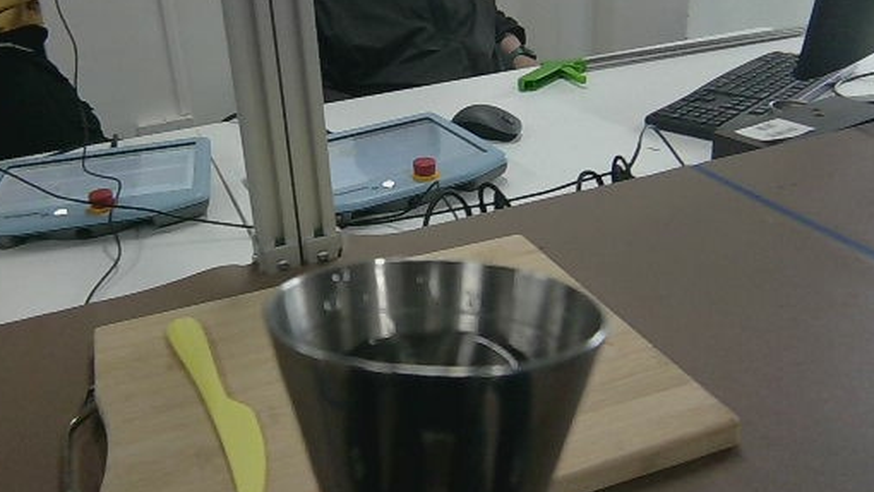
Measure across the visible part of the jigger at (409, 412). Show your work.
Real size ≈ 5.3 cm
Endpoints: (295, 412), (574, 412)
Apparent size = 574 - 295 = 279 px
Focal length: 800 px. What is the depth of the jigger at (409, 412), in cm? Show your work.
Depth = focal length · real size / apparent size = 800 · 5.3 / 279 = 15.2 cm
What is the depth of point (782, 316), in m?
0.536
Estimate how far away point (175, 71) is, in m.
2.487
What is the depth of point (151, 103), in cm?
249.4
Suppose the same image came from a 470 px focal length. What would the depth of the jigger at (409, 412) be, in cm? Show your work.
Depth = focal length · real size / apparent size = 470 · 5.3 / 279 = 8.9 cm
